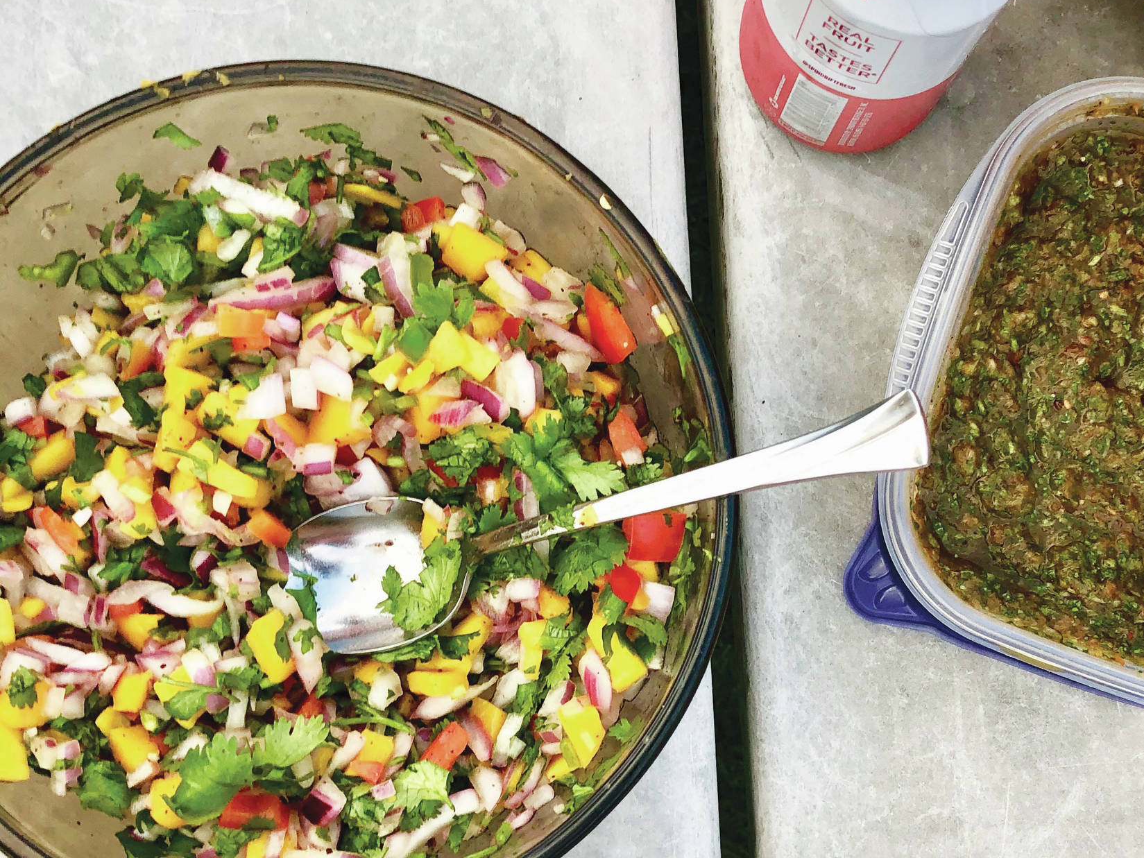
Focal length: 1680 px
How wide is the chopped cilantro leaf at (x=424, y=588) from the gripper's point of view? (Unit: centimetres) approximately 2.1 cm
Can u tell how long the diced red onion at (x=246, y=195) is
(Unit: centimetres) approximately 3.5 cm
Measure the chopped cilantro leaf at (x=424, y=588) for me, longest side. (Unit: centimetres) approximately 3.1 cm
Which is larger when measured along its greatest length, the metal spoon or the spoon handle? the metal spoon
